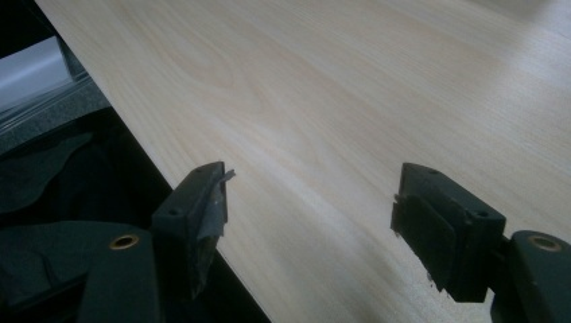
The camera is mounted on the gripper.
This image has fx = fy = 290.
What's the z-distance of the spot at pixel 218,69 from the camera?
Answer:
Approximately 0.190 m
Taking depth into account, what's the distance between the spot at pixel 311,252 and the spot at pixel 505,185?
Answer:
Approximately 0.094 m
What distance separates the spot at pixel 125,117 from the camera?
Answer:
Approximately 0.176 m
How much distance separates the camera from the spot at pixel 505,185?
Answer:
Approximately 0.133 m
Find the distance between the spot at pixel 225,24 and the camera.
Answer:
Approximately 0.213 m
